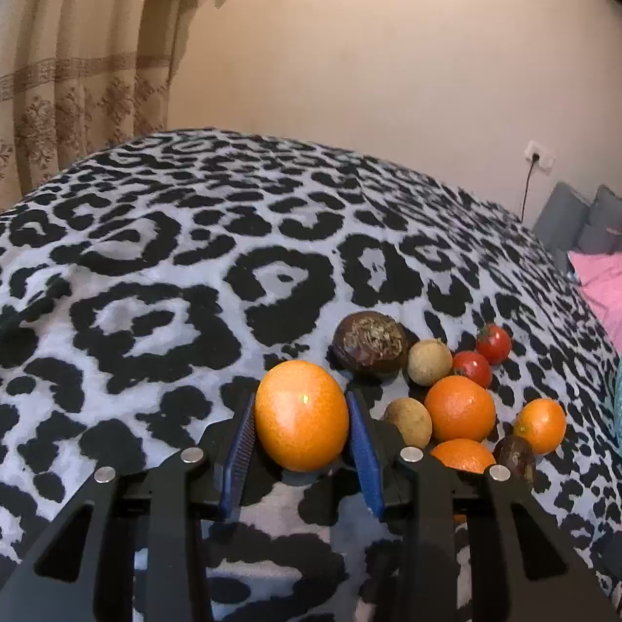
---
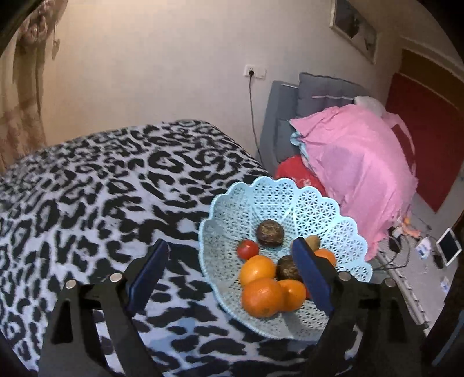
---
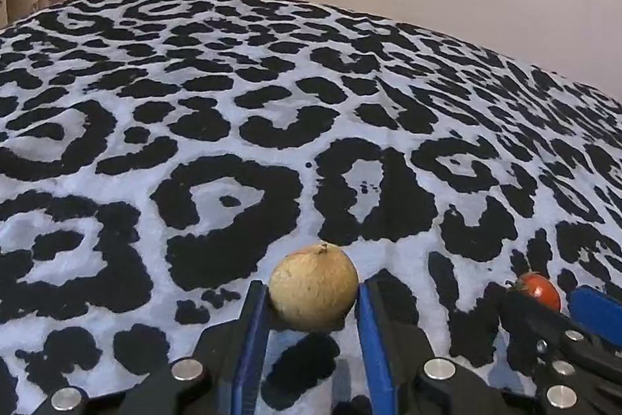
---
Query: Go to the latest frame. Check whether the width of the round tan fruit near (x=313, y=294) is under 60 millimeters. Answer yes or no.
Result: yes
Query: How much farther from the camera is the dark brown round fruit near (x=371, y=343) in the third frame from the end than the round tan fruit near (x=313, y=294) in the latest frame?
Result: 34 millimeters
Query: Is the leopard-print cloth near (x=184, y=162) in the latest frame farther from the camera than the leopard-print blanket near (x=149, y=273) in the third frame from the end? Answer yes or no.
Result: yes
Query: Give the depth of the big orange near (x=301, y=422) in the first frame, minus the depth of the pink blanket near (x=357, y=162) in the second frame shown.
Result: -653 millimeters
